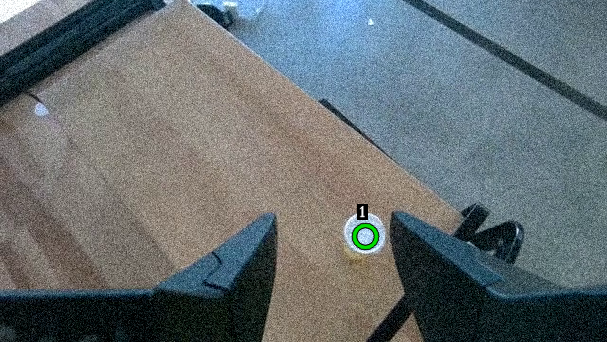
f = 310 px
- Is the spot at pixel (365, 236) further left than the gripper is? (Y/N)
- N
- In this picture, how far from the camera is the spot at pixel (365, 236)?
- The image puts the spot at pixel (365, 236) at a depth of 0.195 m.
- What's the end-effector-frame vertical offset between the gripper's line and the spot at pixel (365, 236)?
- To line the gripper up with the spot at pixel (365, 236) in its own frame, it must move 0.050 m down.
